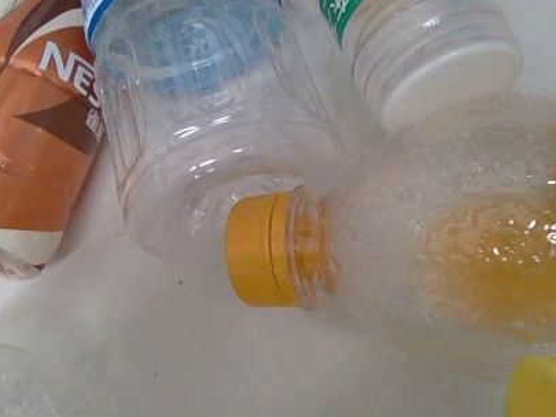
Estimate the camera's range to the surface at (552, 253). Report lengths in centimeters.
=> Depth: 9.8 cm.
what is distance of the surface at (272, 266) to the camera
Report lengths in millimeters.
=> 131 mm, roughly.
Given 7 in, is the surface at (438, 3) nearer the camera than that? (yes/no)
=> yes
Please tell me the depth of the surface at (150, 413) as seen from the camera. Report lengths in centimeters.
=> About 17.6 cm from the camera.
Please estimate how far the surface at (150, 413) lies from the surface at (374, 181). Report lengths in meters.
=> 0.110 m or so.
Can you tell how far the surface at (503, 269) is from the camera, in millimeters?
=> Maybe 101 mm.
